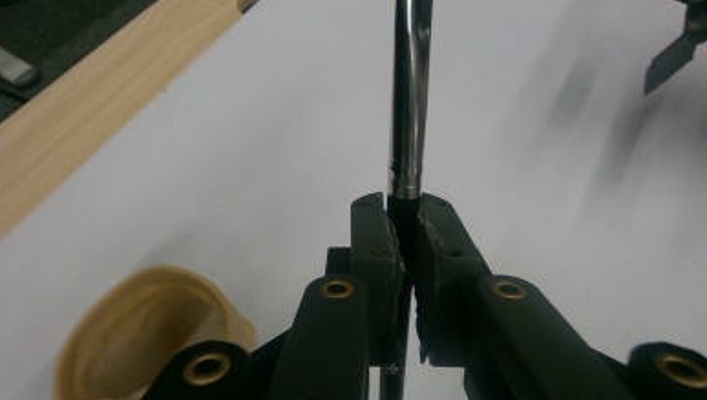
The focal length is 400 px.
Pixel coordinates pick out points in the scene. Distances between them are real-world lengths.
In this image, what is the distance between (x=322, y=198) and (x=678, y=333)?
276mm

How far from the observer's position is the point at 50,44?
3.838ft

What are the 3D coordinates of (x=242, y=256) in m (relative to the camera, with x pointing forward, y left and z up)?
(0.276, 0.077, -0.039)

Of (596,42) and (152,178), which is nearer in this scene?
(152,178)

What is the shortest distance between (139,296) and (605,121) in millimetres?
388

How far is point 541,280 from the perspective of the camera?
0.285m

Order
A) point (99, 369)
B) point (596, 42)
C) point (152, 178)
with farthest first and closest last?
point (596, 42) > point (152, 178) > point (99, 369)

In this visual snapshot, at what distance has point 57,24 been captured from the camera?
1.202 metres

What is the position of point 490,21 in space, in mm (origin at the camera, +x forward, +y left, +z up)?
(394, -138, 180)

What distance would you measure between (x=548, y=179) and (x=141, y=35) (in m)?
0.392

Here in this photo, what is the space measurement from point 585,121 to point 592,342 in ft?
0.633

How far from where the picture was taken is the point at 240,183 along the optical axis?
29.9cm

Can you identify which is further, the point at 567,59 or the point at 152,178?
the point at 567,59

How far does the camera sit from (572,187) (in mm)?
321

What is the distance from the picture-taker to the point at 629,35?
0.402 m

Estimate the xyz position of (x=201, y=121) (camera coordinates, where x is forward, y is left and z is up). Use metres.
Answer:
(0.319, 0.121, 0.063)

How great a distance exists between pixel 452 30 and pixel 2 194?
0.405 metres

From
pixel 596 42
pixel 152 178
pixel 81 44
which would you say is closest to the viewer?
pixel 152 178

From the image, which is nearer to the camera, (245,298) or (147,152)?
(245,298)

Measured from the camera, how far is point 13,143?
1.064ft

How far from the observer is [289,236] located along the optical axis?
0.285m

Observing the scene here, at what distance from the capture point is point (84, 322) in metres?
0.181

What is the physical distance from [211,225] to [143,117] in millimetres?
111
